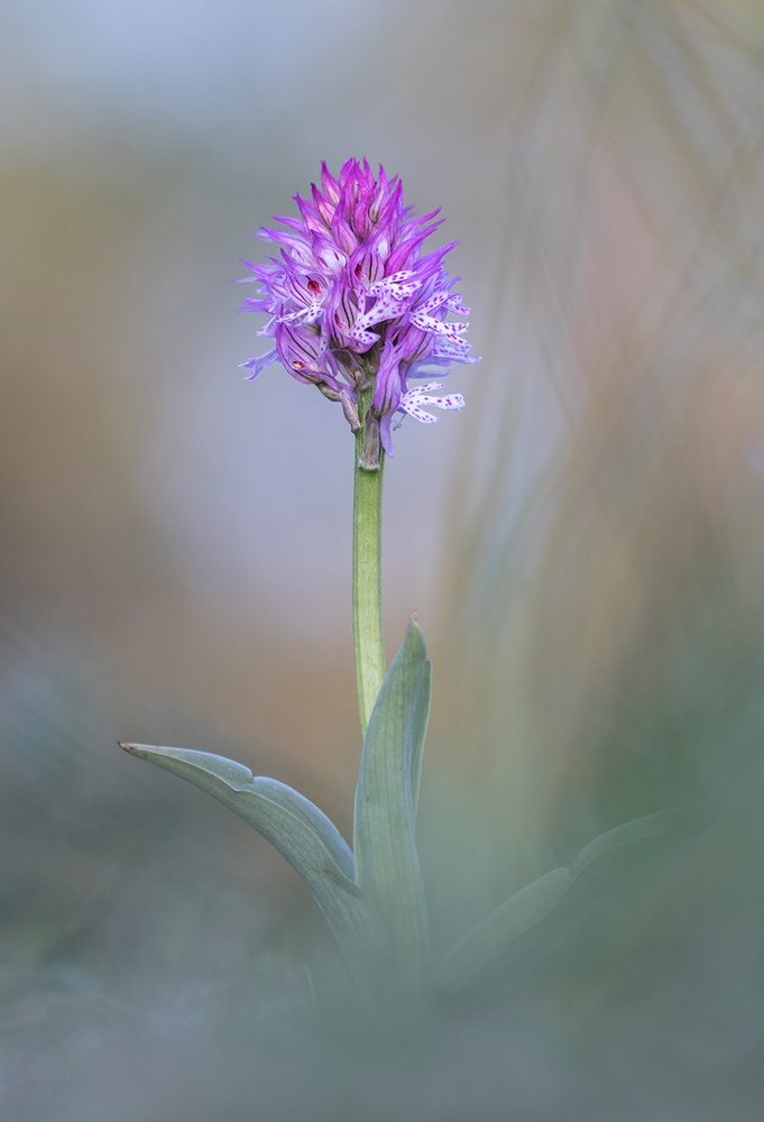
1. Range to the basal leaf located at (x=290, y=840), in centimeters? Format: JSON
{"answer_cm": 16.8}
